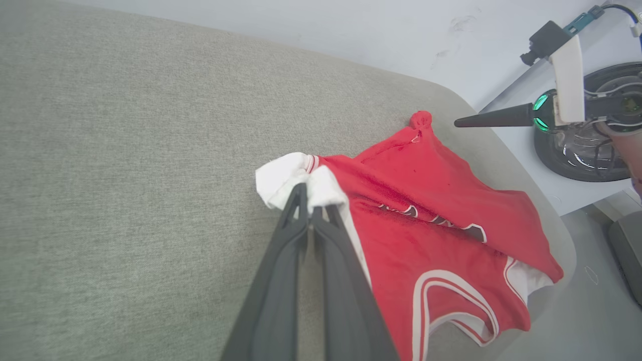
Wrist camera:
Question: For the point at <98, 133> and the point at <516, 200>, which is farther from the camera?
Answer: the point at <516, 200>

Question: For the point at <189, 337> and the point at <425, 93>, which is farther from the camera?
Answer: the point at <425, 93>

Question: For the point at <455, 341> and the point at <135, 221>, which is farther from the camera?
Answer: the point at <455, 341>

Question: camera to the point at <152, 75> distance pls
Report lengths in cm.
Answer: roughly 24.4 cm

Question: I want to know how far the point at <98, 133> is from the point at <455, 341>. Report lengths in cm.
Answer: roughly 36.8 cm

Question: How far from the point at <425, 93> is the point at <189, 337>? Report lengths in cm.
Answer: roughly 54.7 cm

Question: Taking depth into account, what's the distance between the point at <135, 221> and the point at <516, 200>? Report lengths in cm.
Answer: roughly 44.8 cm

